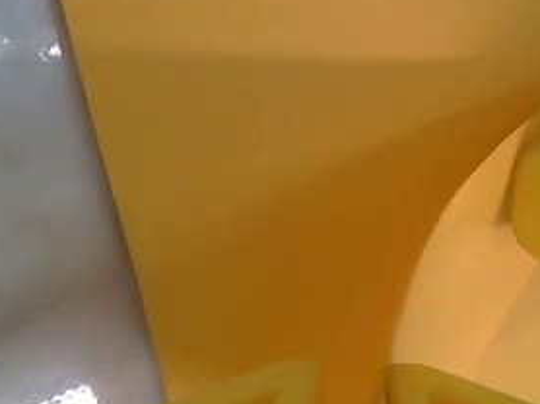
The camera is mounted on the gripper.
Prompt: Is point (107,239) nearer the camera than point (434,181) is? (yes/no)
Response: Yes.

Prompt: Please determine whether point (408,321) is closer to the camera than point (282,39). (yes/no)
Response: No.

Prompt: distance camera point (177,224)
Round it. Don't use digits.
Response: Twelve centimetres.

